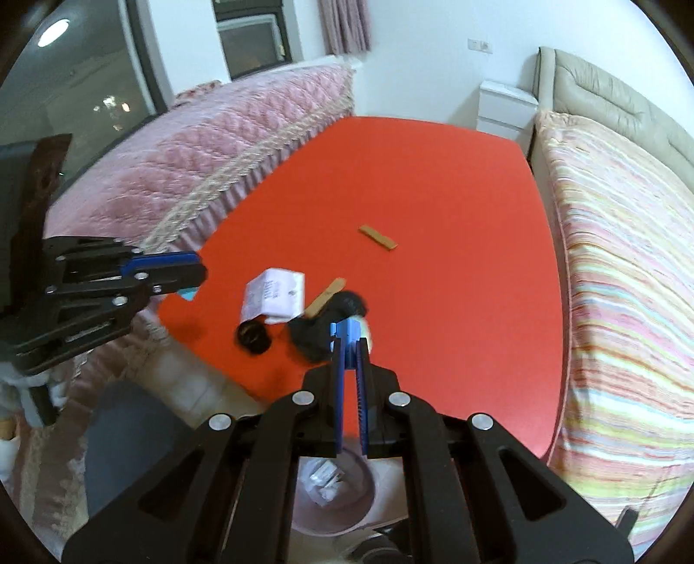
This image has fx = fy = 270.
Distance (point (285, 406), the pink bin near (334, 490)): 61.8 centimeters.
the pink bin near (334, 490) camera depth: 48.9 centimeters.
closer one (point (417, 282), point (193, 104)): Point (417, 282).
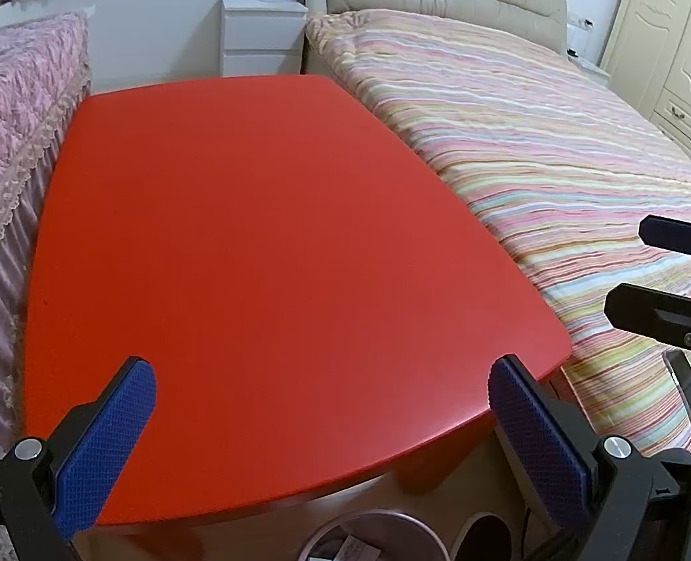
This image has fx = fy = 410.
Distance (the striped bed near (549, 160), point (276, 546)): 98.6 centimeters.
point (364, 145) camera depth: 60.1 centimeters.
closer one (the striped bed near (549, 160), point (199, 507)): Point (199, 507).
